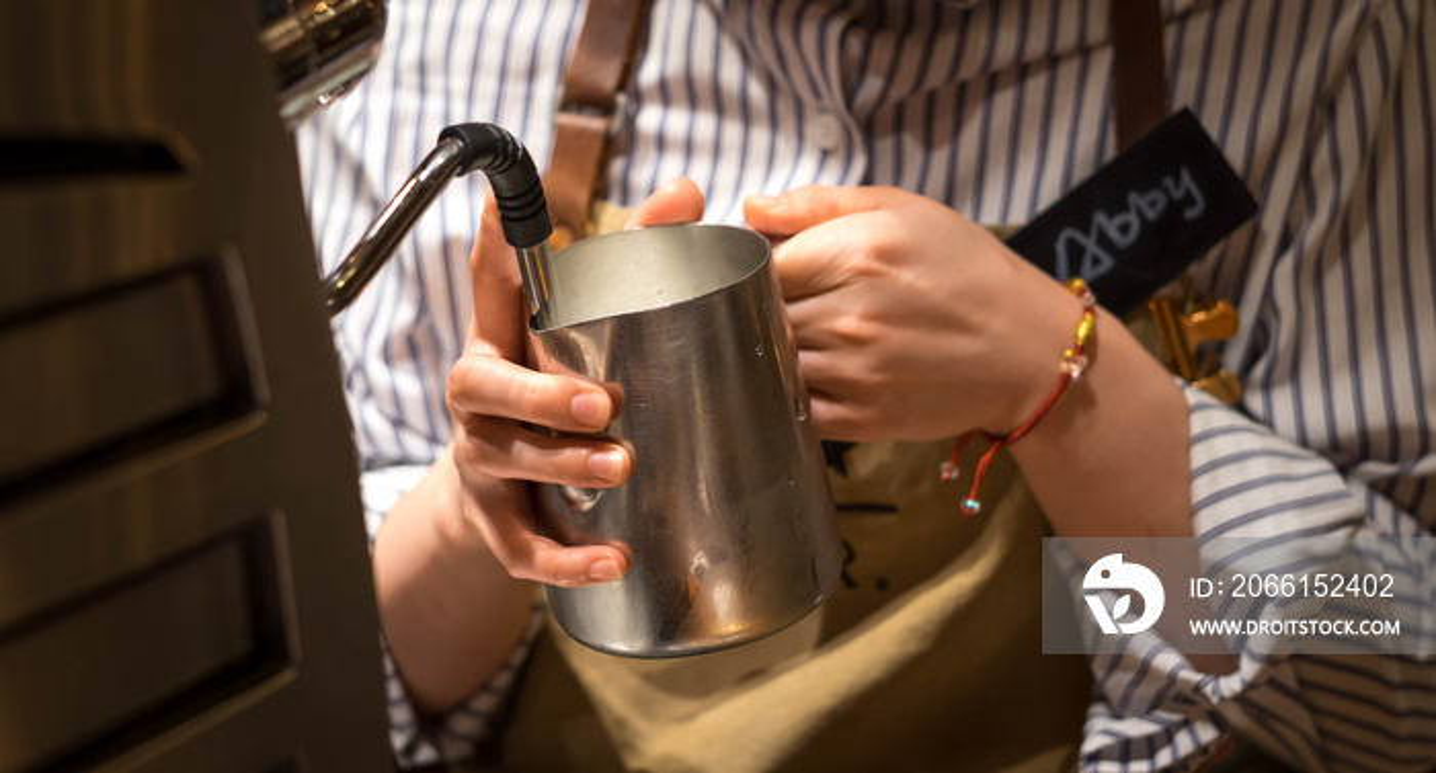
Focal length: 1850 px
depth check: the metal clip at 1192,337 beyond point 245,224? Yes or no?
yes
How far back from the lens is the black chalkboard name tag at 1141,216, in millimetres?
about 780mm
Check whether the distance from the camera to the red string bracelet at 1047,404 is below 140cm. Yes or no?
yes
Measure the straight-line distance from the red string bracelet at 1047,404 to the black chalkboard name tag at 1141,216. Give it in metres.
about 0.121m
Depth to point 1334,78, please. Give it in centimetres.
about 75.0cm
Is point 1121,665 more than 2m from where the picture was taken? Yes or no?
no
